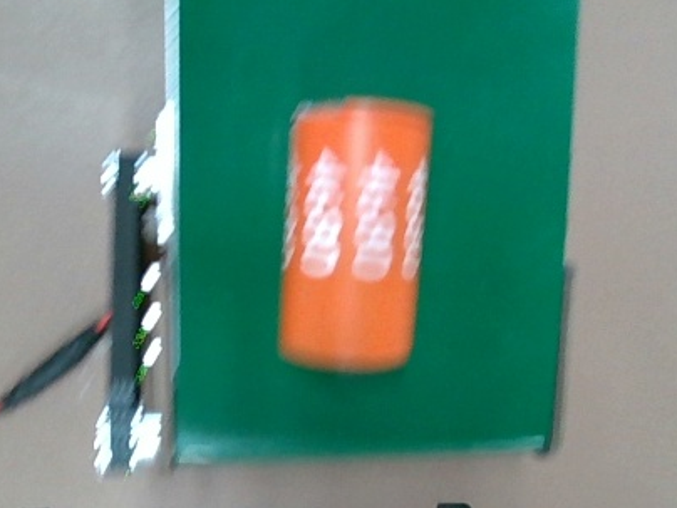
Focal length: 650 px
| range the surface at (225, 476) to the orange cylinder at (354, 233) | 158 millimetres |
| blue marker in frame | no |
